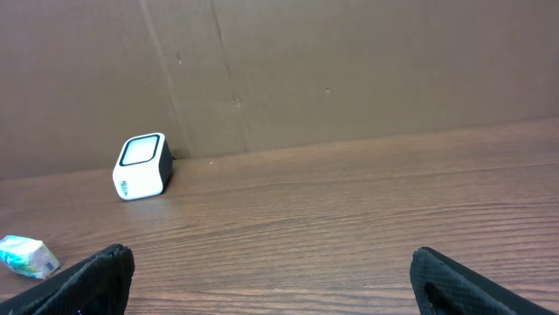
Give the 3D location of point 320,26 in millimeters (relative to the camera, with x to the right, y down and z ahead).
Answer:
(81, -244, 532)

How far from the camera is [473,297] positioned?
67 mm

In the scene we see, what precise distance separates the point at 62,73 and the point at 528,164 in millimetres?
922

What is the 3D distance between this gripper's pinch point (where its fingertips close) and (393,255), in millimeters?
270

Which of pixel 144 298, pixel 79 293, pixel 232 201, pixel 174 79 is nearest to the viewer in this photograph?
pixel 79 293

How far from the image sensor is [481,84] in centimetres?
53.9

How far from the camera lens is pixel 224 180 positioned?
55.4cm

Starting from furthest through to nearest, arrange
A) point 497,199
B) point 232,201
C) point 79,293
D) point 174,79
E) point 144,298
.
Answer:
1. point 174,79
2. point 232,201
3. point 497,199
4. point 144,298
5. point 79,293

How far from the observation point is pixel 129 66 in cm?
61.2

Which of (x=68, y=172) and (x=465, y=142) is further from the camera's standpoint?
(x=68, y=172)

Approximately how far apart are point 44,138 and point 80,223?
14.81 inches

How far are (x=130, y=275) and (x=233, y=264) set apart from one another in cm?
27.1

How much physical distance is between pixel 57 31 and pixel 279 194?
59.3 centimetres

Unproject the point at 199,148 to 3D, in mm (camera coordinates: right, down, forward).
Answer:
(-185, -19, 676)

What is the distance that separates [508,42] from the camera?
0.50 metres

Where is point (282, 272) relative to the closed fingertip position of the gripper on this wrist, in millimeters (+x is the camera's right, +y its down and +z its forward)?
(7, 98, 230)

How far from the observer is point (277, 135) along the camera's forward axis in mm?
636

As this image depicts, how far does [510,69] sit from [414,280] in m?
0.61

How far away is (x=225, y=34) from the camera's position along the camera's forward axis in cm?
55.8

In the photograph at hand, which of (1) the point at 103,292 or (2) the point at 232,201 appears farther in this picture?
(2) the point at 232,201

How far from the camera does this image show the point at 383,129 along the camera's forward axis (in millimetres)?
600

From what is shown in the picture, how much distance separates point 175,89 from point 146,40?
0.11 metres

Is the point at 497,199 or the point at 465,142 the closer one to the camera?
the point at 497,199

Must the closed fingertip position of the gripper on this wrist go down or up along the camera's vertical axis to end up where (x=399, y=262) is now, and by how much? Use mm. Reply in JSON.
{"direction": "down", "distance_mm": 81}

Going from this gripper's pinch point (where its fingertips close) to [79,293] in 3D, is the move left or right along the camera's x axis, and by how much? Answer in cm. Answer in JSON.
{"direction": "left", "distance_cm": 4.9}

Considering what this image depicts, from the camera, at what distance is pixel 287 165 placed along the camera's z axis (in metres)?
0.56

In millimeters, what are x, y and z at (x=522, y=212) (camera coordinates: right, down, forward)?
(299, 68, 341)
